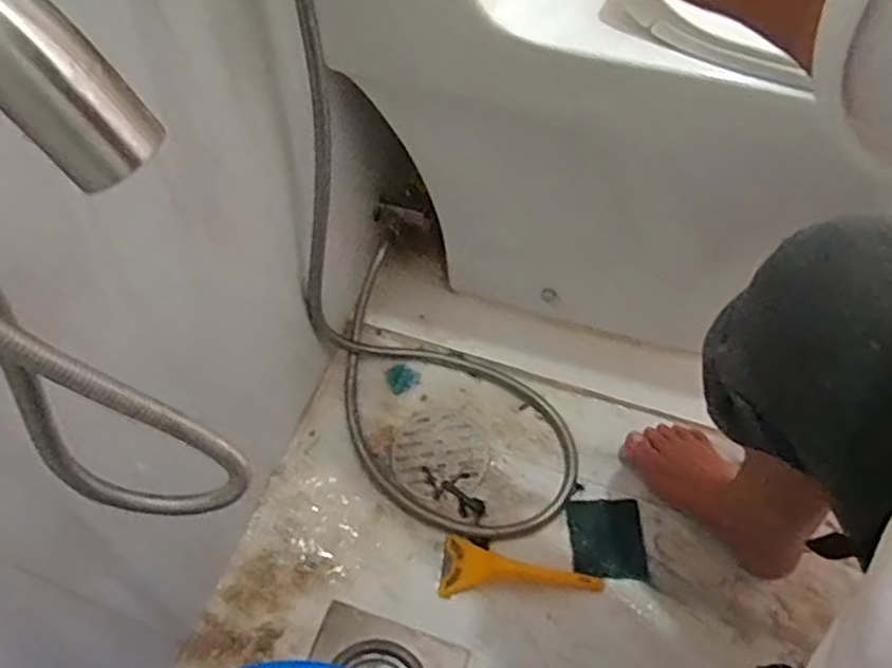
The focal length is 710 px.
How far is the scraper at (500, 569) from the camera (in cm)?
72.5
